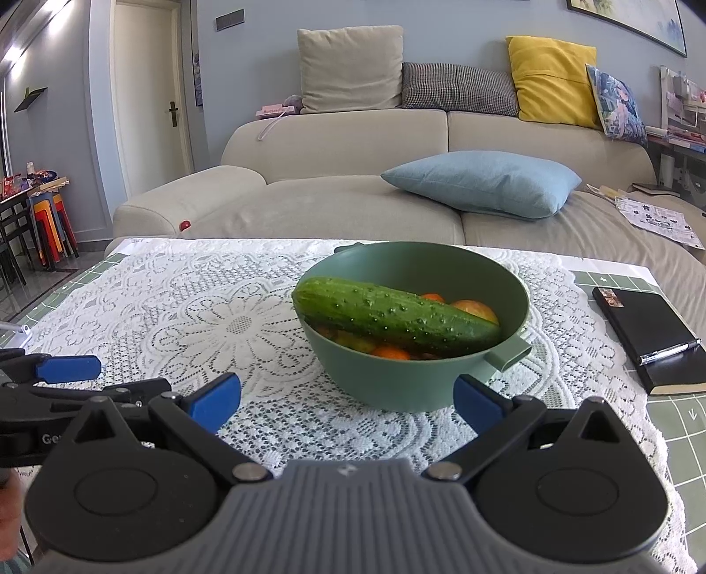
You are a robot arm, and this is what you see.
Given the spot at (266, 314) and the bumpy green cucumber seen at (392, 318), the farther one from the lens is the spot at (266, 314).
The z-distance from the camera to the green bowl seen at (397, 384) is eight inches.
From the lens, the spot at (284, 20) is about forty-five inches away.
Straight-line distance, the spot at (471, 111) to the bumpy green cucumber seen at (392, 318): forty-nine inches.
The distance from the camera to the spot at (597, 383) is ten inches.
